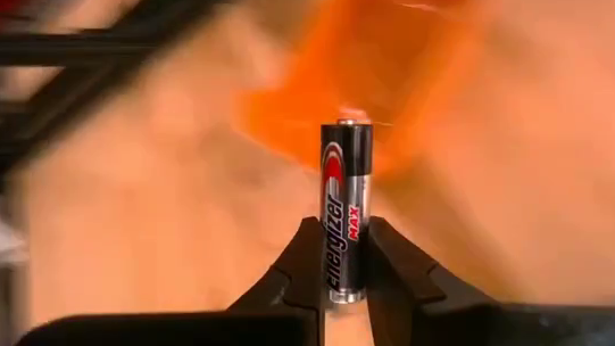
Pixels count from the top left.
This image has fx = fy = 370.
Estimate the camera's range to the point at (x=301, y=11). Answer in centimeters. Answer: around 30.6 centimeters
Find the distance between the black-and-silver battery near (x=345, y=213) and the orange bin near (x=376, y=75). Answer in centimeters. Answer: around 18.4 centimeters
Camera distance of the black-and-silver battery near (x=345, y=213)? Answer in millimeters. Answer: around 97 millimeters
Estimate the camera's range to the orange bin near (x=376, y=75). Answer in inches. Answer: around 10.2 inches
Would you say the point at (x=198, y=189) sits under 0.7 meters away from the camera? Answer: yes
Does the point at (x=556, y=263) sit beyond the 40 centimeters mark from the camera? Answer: no
